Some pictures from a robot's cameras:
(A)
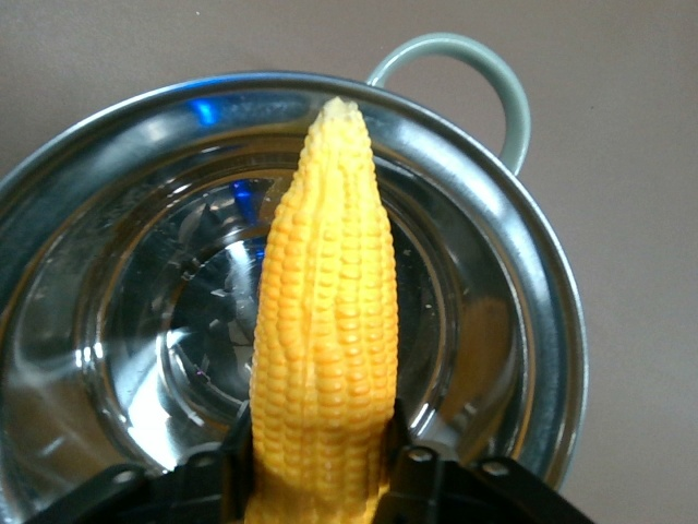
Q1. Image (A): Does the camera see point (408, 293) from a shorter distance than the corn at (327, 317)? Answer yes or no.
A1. No

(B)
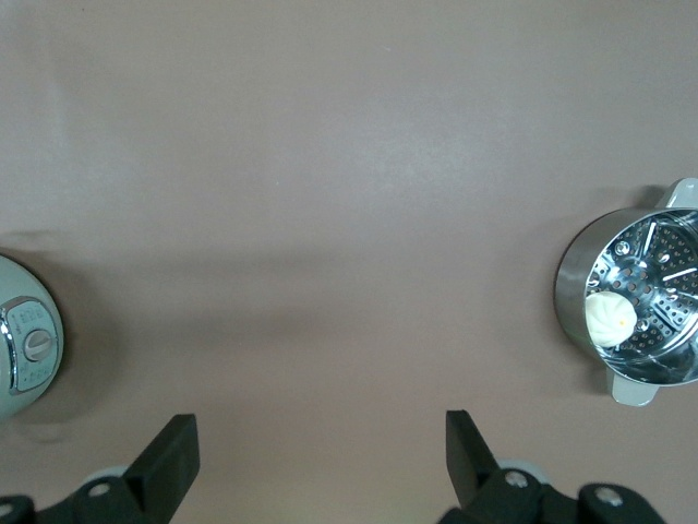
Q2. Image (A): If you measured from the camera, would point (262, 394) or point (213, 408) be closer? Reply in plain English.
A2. It's point (262, 394).

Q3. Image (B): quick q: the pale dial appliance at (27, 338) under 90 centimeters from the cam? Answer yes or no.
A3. Yes

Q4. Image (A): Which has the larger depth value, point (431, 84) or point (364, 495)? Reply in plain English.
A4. Point (431, 84) is the farther one.

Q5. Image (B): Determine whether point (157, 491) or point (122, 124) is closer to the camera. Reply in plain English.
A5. The nearer one is point (157, 491).

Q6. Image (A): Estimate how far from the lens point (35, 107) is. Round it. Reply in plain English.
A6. 24 centimeters, roughly.

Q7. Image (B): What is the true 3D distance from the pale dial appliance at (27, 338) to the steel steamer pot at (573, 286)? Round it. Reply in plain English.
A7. Roughly 71 centimeters in a straight line.

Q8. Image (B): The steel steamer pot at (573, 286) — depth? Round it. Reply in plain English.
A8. About 57 centimeters.

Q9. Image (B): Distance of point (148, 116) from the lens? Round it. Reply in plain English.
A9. About 57 centimeters from the camera.

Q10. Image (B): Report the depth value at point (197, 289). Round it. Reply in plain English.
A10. Its depth is about 61 centimeters.

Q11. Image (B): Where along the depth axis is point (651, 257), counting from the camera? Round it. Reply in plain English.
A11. Estimated at 61 centimeters.

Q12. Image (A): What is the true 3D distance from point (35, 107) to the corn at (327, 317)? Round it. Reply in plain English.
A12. roughly 23 centimeters

